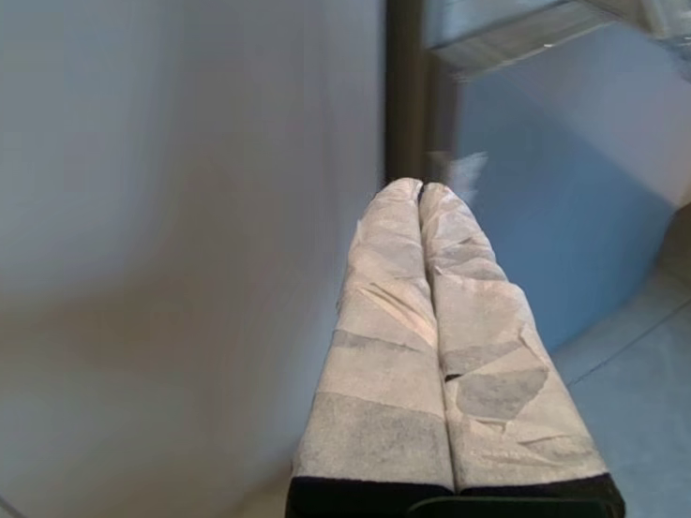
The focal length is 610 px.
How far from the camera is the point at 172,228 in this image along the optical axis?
604 millimetres

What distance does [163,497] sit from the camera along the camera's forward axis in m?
0.943

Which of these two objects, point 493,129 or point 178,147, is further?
point 493,129

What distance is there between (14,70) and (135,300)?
0.275 m

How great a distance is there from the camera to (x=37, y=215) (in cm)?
51.7

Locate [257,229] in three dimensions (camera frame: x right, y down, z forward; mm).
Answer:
(-97, -33, 675)

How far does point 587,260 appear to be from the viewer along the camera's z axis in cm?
105.0

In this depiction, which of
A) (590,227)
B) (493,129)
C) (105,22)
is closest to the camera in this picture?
(105,22)

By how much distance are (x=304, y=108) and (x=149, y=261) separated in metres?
0.216

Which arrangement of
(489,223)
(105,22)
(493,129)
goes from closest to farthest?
(105,22)
(493,129)
(489,223)

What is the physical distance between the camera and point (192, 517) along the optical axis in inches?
41.03

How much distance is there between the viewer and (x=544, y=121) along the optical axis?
69.3 cm

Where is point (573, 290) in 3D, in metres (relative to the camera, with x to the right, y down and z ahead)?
(0.409, 0.056, 1.113)

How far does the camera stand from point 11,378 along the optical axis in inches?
24.49

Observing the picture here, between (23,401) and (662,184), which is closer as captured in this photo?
(23,401)

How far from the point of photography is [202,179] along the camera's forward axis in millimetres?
586

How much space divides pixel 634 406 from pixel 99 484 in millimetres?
962

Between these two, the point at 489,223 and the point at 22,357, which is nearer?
the point at 22,357

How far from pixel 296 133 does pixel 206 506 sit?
70.6cm

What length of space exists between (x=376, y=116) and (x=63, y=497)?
0.619 meters

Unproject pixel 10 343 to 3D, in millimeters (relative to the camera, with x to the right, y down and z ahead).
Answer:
(-315, 78, 591)

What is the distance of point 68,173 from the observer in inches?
19.94

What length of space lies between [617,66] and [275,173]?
41.9 centimetres
